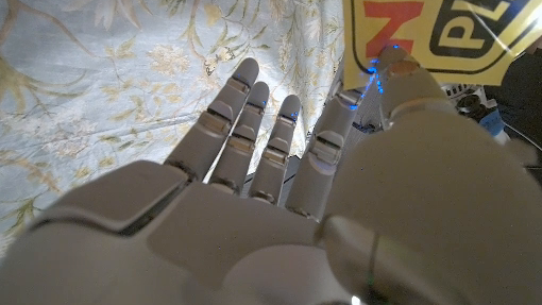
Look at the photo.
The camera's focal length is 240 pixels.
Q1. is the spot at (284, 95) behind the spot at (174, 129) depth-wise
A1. Yes

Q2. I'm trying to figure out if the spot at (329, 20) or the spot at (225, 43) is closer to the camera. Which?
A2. The spot at (329, 20) and the spot at (225, 43) differ in depth, and the closer of them is the spot at (225, 43).

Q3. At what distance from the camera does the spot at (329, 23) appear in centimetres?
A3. The spot at (329, 23) has a depth from the camera of 89.6cm.

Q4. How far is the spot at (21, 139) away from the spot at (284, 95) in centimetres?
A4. The Euclidean distance from the spot at (21, 139) to the spot at (284, 95) measures 65.7cm.

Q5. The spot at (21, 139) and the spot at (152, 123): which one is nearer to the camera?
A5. Of the two, the spot at (21, 139) and the spot at (152, 123), the one nearest the camera is the spot at (21, 139).

